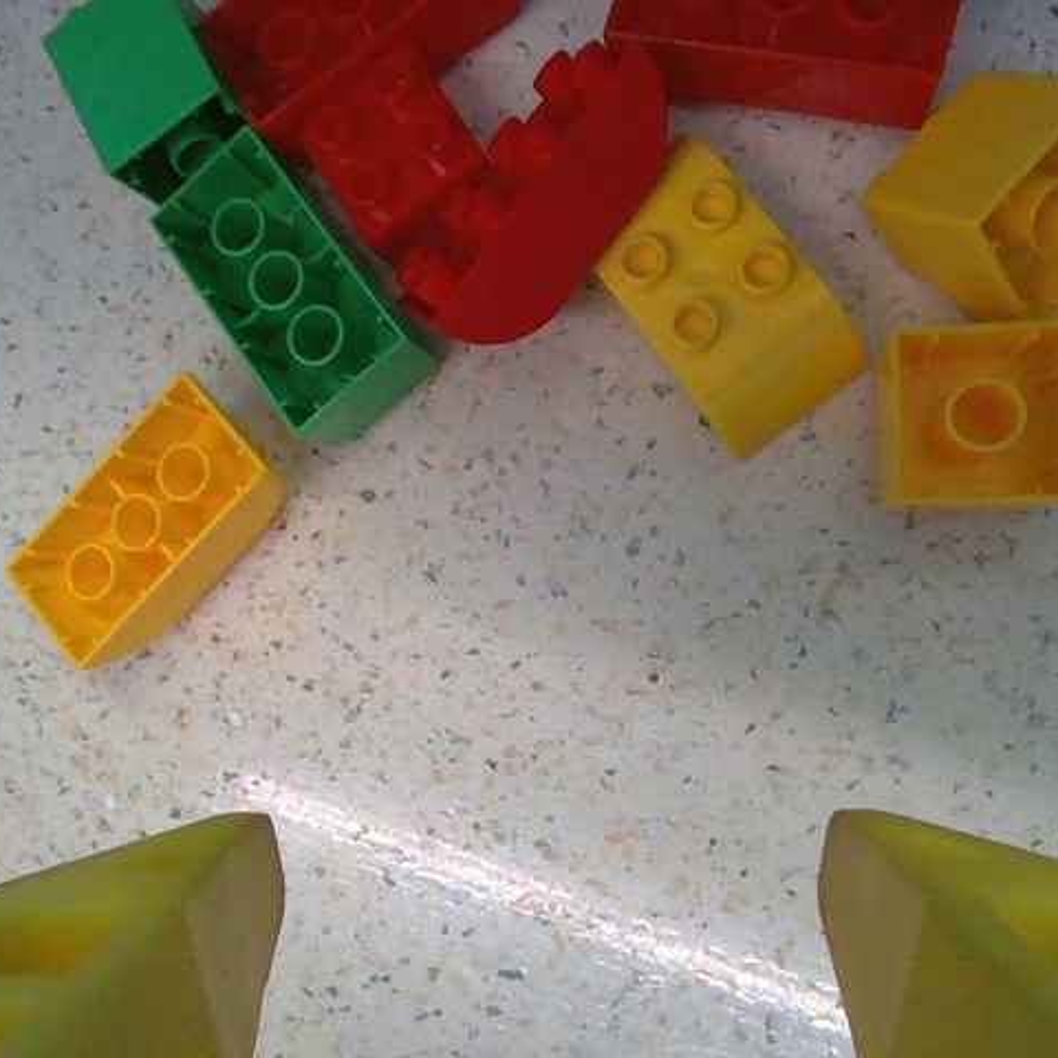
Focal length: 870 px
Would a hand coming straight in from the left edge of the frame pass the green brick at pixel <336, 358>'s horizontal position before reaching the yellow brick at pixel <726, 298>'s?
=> yes
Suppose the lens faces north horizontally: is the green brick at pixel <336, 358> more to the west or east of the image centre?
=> west
